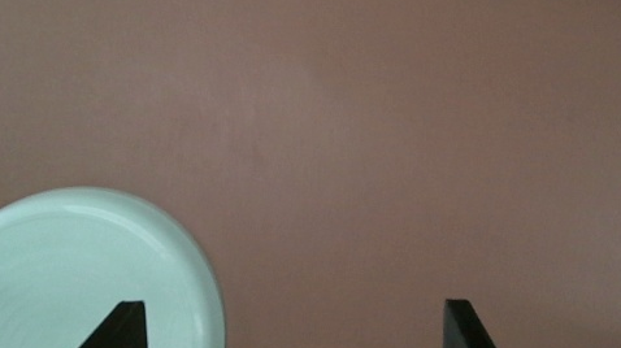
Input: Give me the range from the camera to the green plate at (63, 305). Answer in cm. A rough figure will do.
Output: about 29 cm
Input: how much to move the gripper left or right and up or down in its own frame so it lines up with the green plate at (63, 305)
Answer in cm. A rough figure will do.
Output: 14 cm left; 6 cm down
